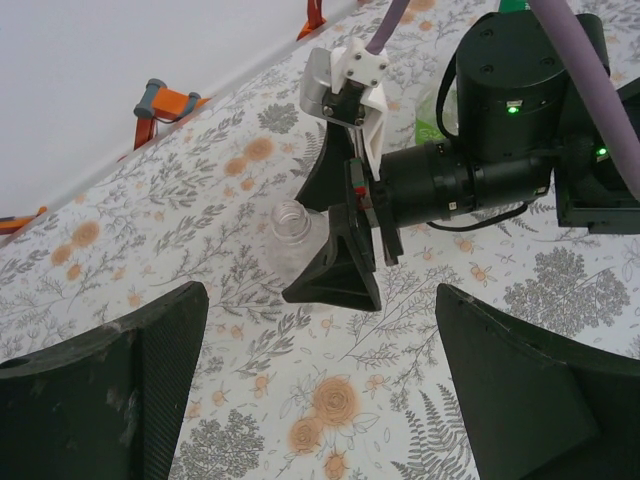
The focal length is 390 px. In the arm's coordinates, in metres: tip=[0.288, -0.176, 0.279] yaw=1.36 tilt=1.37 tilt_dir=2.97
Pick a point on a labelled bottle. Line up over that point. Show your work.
Labelled bottle: pixel (298, 232)
Where the gripper would land: (372, 389)
Error right in the picture ≈ -0.041 m
Error up in the picture ≈ 0.097 m
Picture right, in the arm's axes = (cos(yaw), sin(yaw)) = (cos(1.36), sin(1.36)) = (0.209, 0.978)
Picture up, in the arm's axes = (-sin(yaw), cos(yaw)) = (-0.978, 0.209)
Move = error right × picture right + error up × picture up = -0.041 × (0.209, 0.978) + 0.097 × (-0.978, 0.209) = (-0.103, -0.020) m
New position = tip + move = (0.288, -0.176) + (-0.103, -0.020) = (0.185, -0.196) m
Length of the move = √((-0.103)² + (-0.020)²) = 0.105 m
Already lined up (within 0.02 m)? 0.105 ≥ 0.02, so no
